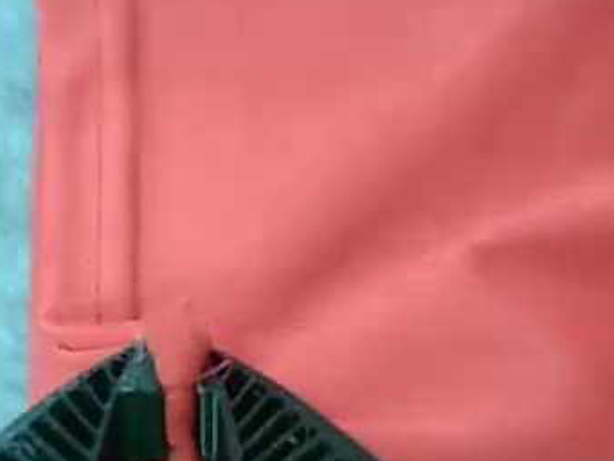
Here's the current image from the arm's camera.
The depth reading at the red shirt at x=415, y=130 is 15.3 cm.
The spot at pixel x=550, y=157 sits 15.5 cm from the camera.
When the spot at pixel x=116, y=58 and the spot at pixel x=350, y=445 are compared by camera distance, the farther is the spot at pixel x=116, y=58.
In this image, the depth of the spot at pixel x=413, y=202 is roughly 15.4 cm.
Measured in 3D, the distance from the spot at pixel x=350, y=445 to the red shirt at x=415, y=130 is 6.9 cm.
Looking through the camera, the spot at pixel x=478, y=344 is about 15.1 cm away.
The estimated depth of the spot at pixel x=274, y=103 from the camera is 15.5 cm.
